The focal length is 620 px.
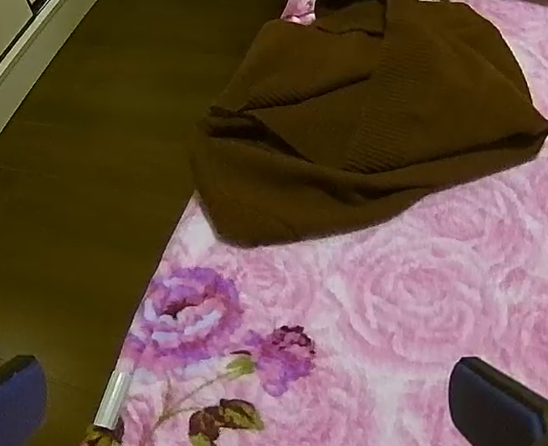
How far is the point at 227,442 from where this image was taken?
438 millimetres

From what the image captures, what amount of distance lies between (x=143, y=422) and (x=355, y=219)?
0.241 m

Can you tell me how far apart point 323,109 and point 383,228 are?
0.123 metres

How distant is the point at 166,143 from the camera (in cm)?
124.5

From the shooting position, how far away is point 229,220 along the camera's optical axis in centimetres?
53.8

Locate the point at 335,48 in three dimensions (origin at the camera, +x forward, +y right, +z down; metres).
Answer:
(0.599, 0.061, -0.171)

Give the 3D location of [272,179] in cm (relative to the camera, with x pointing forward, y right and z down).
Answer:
(55.2, -0.1, -3.8)

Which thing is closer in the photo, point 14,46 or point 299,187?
point 299,187

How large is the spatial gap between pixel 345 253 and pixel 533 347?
0.174 m

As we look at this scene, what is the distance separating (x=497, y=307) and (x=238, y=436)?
0.748 ft

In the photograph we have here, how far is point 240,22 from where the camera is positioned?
1437 millimetres

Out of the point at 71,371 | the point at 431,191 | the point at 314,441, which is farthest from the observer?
the point at 71,371

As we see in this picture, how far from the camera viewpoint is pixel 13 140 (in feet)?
4.296

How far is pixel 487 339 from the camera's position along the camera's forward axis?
0.468 meters

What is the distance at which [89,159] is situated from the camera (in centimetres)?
124.8

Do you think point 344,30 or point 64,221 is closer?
point 344,30

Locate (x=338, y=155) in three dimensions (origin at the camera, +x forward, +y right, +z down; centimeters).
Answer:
(54.8, 5.7, -5.9)

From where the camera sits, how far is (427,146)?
1.777 ft

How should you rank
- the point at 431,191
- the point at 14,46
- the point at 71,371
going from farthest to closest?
the point at 14,46 → the point at 71,371 → the point at 431,191

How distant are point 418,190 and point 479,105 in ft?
0.326

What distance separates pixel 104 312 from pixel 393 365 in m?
0.699

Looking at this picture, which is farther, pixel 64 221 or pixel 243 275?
pixel 64 221

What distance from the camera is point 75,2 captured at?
1478 millimetres
